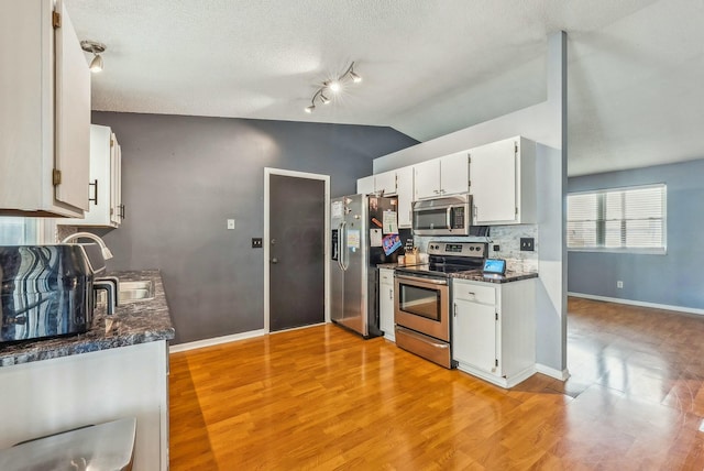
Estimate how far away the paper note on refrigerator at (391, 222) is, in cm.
393.2
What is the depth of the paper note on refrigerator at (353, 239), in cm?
389.1
